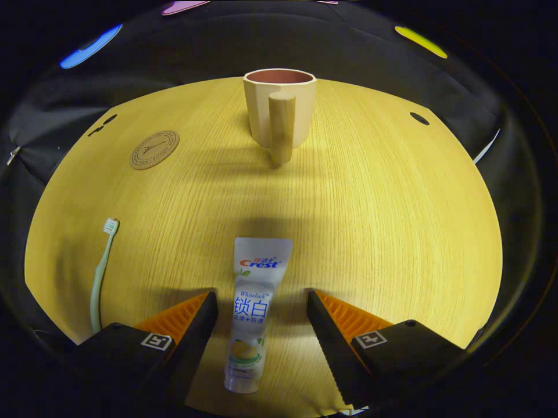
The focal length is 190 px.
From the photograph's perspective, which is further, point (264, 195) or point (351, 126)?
point (351, 126)

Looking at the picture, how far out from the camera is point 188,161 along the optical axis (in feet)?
0.71

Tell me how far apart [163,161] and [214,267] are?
18.6 centimetres

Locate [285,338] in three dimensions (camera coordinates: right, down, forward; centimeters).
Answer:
(0.9, 12.4, 12.3)

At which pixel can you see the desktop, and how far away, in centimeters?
(381, 220), 17.6 centimeters

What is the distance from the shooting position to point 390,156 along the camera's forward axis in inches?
8.79

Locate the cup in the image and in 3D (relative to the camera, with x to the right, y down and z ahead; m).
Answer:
[279, 110], at (0.003, -0.089, 0.130)

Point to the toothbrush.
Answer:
[100, 272]

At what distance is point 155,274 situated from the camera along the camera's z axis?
14.6cm

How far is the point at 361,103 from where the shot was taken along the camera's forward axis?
0.999ft

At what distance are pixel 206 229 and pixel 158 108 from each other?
0.38 meters

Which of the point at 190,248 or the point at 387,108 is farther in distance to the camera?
the point at 387,108

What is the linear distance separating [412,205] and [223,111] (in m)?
0.33

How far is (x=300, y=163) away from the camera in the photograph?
212 mm

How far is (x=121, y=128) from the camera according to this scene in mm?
284

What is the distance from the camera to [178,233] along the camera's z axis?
6.63 inches

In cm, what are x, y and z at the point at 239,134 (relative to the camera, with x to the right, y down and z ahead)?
(-5.3, -11.9, 24.0)

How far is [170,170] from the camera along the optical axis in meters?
0.21

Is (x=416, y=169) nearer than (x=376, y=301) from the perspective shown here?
No

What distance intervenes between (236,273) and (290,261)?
0.05 meters
